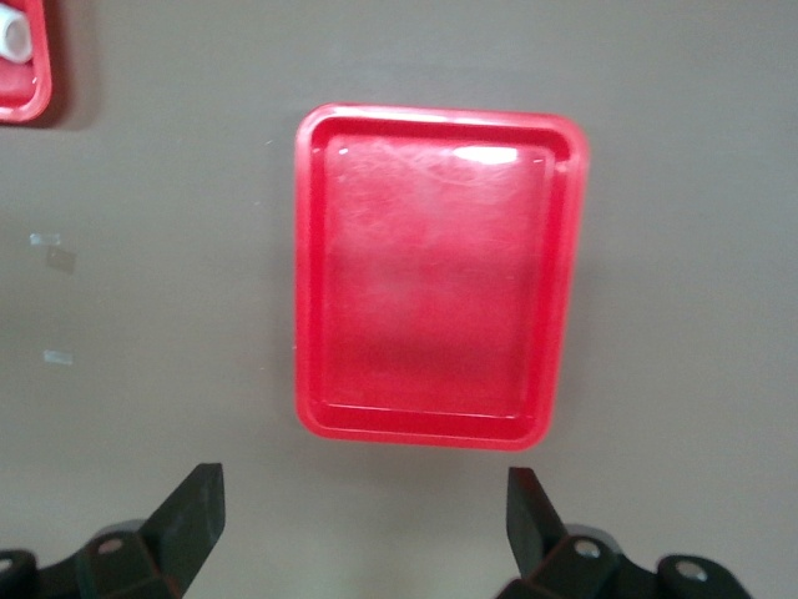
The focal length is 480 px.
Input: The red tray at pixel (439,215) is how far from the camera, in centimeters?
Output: 47.8 centimeters
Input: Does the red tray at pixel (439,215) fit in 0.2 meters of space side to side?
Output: nope
